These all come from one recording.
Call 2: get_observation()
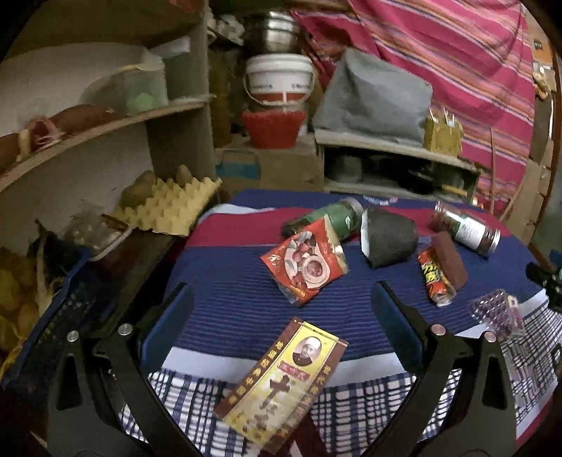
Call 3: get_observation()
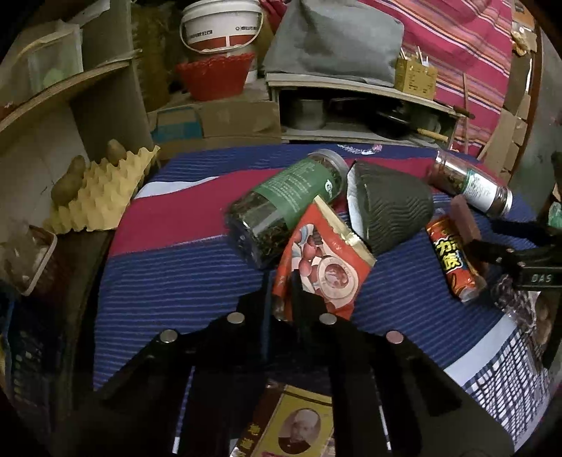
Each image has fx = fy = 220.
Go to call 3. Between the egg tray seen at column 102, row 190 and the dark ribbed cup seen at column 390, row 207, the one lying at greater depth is the egg tray.
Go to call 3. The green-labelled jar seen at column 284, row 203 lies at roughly 16 cm from the camera.
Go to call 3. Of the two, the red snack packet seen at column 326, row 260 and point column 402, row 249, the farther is point column 402, row 249.
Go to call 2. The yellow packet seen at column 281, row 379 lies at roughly 14 cm from the camera.
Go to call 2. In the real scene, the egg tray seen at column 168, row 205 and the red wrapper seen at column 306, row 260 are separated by 46 cm, point to point.
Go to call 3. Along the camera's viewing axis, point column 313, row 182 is 18 cm out.
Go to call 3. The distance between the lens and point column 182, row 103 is 50 cm.
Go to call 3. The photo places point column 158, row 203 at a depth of 23 cm.
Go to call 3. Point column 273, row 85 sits 54 cm from the camera.
